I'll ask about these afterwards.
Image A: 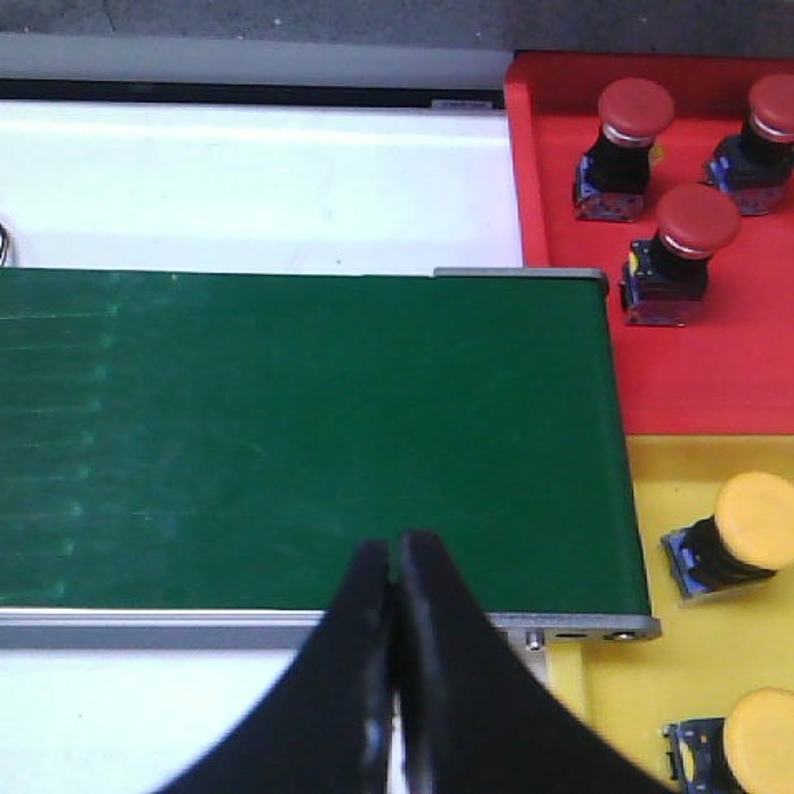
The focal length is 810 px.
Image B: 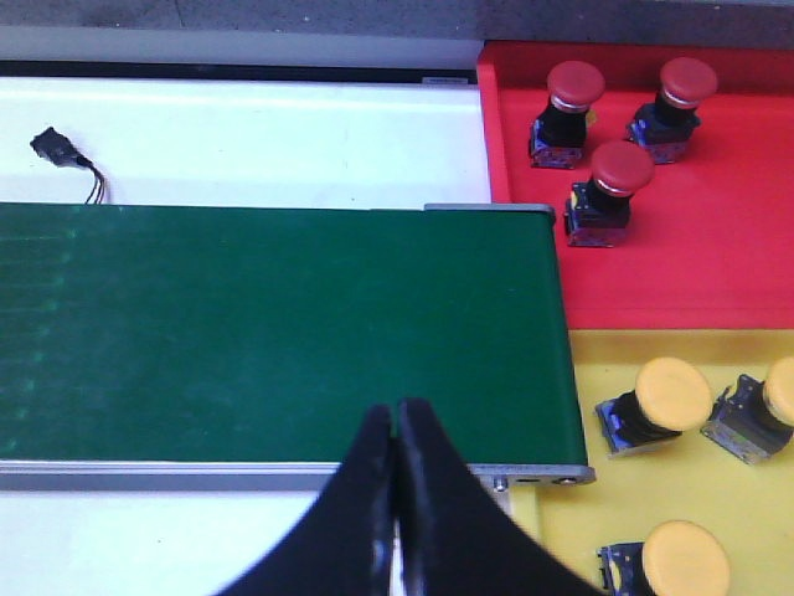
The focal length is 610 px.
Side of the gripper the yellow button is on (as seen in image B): right
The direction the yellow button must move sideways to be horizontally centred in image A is left.
